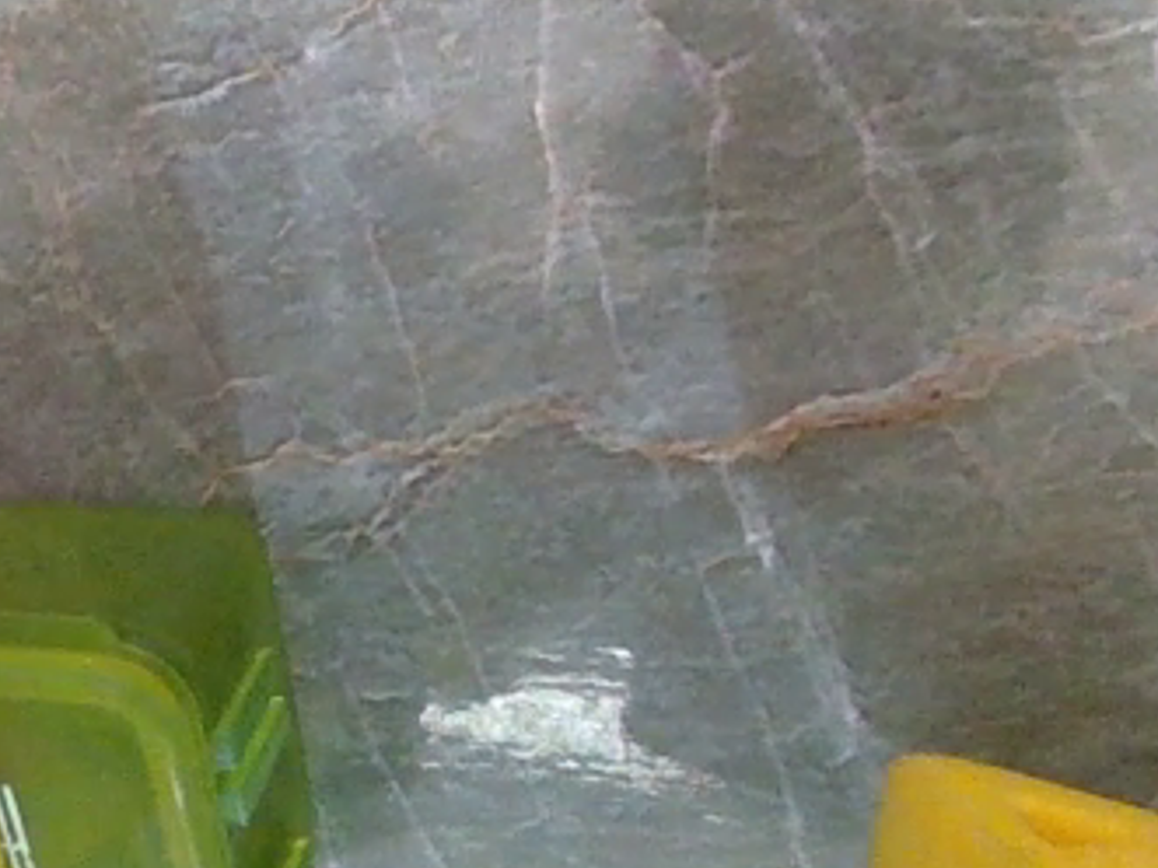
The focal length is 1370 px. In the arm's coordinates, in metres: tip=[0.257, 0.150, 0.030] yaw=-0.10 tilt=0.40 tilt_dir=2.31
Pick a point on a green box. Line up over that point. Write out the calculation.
Green box: pixel (75, 649)
Where the gripper would land: (496, 709)
Error right in the picture ≈ -0.023 m
Error up in the picture ≈ 0.013 m
Picture right, in the arm's axes = (cos(yaw), sin(yaw)) = (cos(-0.10), sin(-0.10)) = (0.995, -0.100)
Picture up, in the arm's axes = (-sin(yaw), cos(yaw)) = (0.100, 0.995)
Move = error right * picture right + error up * picture up = -0.023 * (0.995, -0.100) + 0.013 * (0.100, 0.995) = (-0.022, 0.015) m
Target = tip + move = (0.257, 0.150) + (-0.022, 0.015) = (0.235, 0.165) m
Distance to move = sqrt((-0.022)^2 + 0.015^2) = 0.027 m
Already lined up (within 0.02 m)? 0.027 >= 0.02, so no
